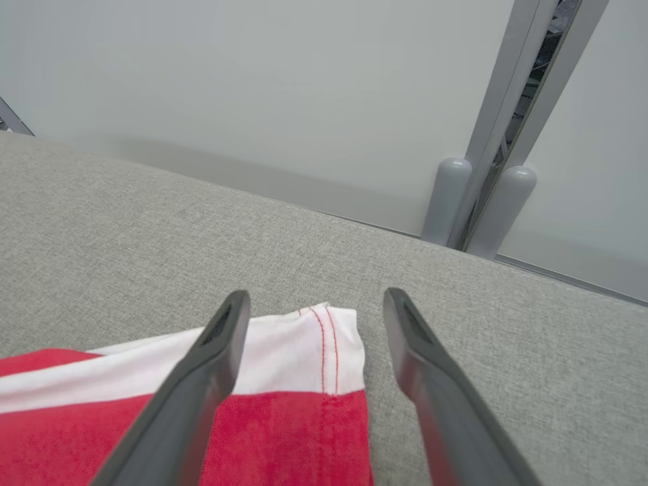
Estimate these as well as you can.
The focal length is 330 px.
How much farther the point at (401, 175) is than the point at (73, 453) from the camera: 35.8 centimetres.
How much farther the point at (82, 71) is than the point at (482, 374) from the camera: 40.6 centimetres.
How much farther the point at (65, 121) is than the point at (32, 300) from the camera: 50.6 centimetres.
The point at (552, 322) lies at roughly 16.7 centimetres from the camera.
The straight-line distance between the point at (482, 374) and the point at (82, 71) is 71.3 centimetres.
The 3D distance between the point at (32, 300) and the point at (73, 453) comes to 11.0 centimetres.
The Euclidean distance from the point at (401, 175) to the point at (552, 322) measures 32.6 centimetres.
